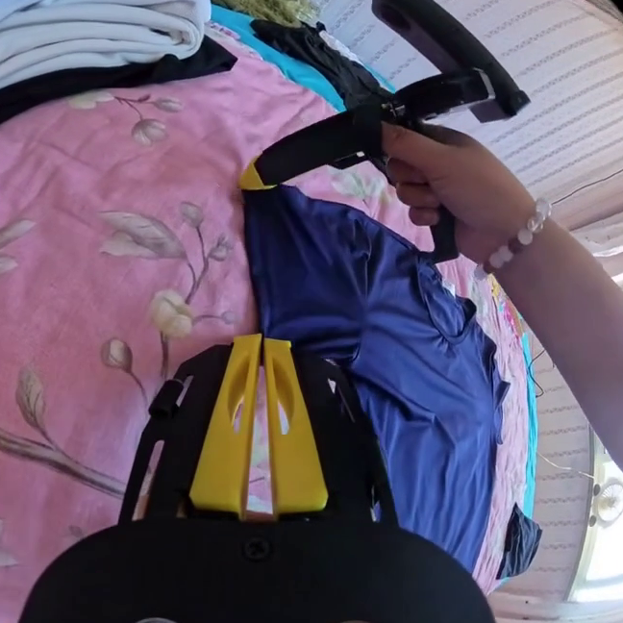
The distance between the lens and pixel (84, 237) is 5.1 inches.
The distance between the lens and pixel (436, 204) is 7.3 inches.
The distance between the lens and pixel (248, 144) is 10.2 inches.
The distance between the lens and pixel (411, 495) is 10.4 inches.
